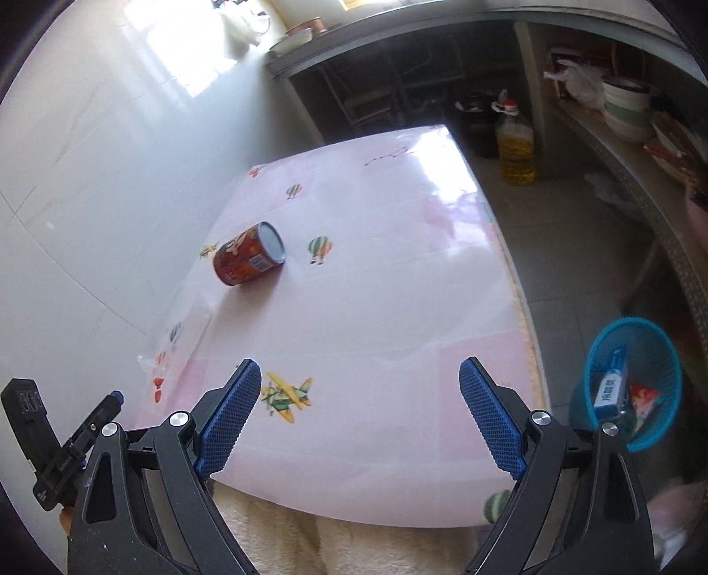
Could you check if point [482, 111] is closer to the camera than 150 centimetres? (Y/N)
Y
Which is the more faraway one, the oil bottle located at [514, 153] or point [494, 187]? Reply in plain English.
Depth comparison of the oil bottle located at [514, 153] and point [494, 187]: the farther is point [494, 187].
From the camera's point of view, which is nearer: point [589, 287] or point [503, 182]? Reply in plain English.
Between point [503, 182] and point [589, 287], the nearer to the camera turns out to be point [589, 287].
